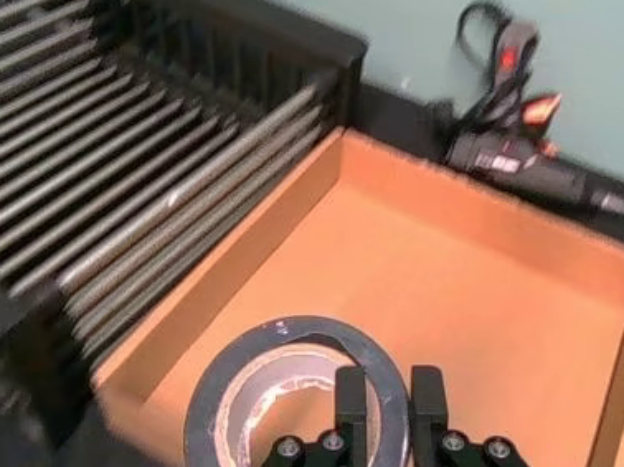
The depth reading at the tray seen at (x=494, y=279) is 0.363 m.
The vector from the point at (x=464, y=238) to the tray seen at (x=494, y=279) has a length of 0.032 m.
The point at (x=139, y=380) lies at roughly 0.295 m from the camera.
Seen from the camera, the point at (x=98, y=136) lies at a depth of 0.421 m.
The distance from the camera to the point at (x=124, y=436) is 0.296 m.
